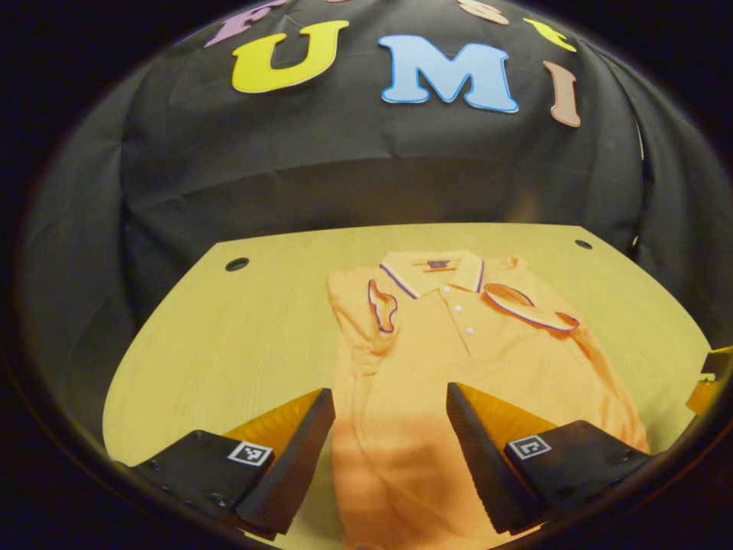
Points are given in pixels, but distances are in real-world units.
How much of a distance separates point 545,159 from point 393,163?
1.429ft

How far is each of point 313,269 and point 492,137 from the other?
1.893ft

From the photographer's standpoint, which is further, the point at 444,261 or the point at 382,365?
the point at 444,261

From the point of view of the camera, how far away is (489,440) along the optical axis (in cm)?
6.8

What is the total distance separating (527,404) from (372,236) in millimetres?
472

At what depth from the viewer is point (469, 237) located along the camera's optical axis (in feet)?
1.680

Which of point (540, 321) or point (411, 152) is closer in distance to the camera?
point (540, 321)

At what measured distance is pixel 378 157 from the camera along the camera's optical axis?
0.538 meters

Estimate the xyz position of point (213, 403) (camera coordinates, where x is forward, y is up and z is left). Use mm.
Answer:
(194, -157, 173)

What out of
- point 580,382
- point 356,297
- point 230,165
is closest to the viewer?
point 580,382

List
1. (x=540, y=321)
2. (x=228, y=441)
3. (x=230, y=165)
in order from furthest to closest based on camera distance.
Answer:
(x=230, y=165) > (x=540, y=321) > (x=228, y=441)

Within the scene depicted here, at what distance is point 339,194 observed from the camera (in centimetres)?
59.5

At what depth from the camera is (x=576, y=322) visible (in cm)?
21.5

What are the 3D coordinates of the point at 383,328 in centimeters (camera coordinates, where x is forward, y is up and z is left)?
(28.8, -7.3, -2.0)

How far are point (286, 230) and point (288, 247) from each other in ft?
0.471

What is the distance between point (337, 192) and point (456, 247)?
1.103 feet

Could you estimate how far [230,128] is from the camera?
475 mm

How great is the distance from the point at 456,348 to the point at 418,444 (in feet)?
0.428

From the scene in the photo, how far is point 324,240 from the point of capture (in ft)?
1.810

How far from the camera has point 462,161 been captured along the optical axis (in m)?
0.527

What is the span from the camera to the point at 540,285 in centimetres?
31.0

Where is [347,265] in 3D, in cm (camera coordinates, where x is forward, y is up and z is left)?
(44.7, 2.0, 3.5)

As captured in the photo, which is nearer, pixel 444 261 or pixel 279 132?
pixel 444 261
